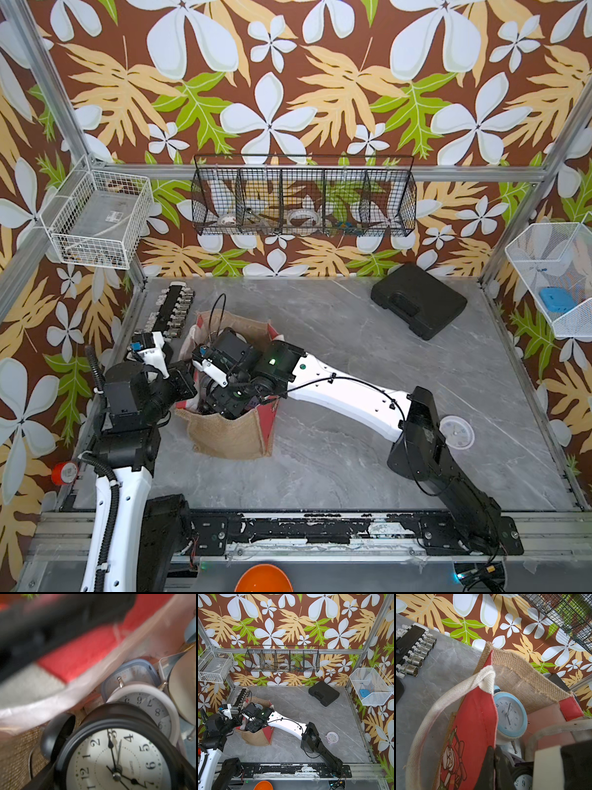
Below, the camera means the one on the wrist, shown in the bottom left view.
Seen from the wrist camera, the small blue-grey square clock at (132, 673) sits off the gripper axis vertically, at 4 cm up.
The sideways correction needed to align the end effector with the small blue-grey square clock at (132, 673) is 3 cm to the right.
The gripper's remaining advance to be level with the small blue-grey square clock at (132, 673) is 9 cm.
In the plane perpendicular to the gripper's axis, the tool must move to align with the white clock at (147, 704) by 4 cm to the right and 2 cm up.
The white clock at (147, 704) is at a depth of 12 cm.
